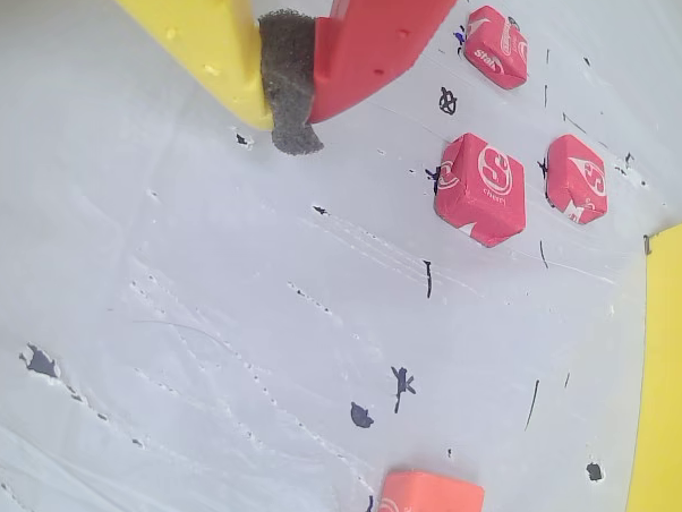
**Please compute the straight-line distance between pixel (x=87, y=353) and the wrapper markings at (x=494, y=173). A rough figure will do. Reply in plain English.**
Going straight from pixel (x=87, y=353) to the wrapper markings at (x=494, y=173) covers 24cm.

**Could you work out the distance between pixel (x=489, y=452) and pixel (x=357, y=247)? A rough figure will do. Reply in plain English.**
distance from pixel (x=489, y=452) to pixel (x=357, y=247) is roughly 15cm

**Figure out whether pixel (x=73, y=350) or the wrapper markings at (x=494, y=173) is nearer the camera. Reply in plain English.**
In the comparison between the wrapper markings at (x=494, y=173) and pixel (x=73, y=350), the closer to the camera is pixel (x=73, y=350).

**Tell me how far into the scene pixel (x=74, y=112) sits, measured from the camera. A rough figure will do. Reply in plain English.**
Pixel (x=74, y=112) has a depth from the camera of 11cm.

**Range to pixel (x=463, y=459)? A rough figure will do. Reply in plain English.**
Pixel (x=463, y=459) appears at a camera distance of 17cm.

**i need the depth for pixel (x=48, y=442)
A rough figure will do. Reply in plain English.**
Seen from the camera, pixel (x=48, y=442) lies at a depth of 9cm.

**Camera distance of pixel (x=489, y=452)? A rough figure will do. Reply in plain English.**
Pixel (x=489, y=452) sits 17cm from the camera.

